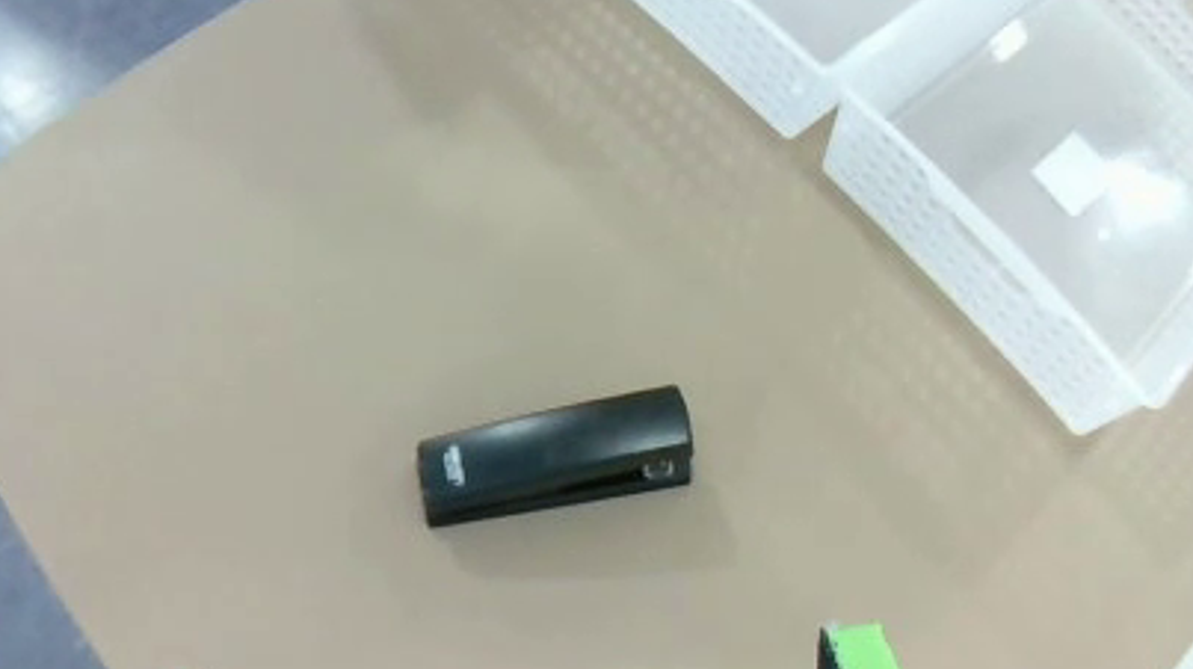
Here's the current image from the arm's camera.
The maximum extent of the black stapler is roughly 0.114 m.
Along the camera's viewing axis, the black stapler is 0.434 m out.
